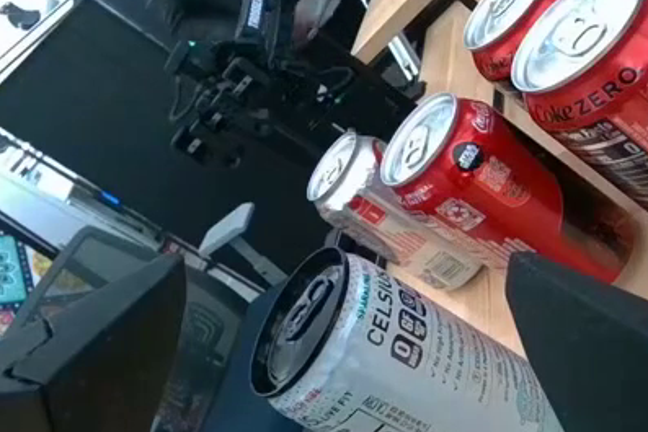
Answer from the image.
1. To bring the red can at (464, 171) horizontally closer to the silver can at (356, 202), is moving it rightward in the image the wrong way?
yes
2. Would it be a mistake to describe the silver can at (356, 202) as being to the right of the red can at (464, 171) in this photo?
yes
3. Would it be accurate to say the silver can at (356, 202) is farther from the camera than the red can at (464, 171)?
yes
